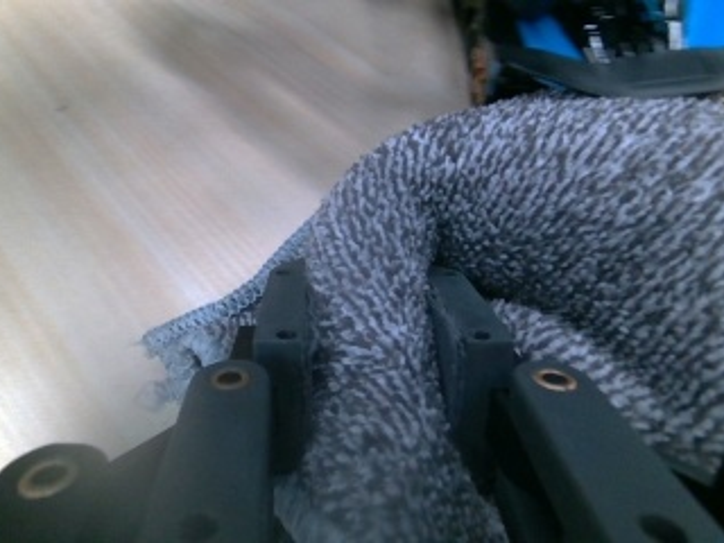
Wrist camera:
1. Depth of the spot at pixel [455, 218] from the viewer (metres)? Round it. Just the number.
0.10
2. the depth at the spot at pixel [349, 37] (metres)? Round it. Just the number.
0.16
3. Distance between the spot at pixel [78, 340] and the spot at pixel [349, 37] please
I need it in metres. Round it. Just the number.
0.13
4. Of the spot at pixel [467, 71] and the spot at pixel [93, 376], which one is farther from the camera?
spot at pixel [467, 71]
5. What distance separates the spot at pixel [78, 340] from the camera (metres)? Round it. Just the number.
0.13
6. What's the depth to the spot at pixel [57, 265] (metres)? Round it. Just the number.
0.14
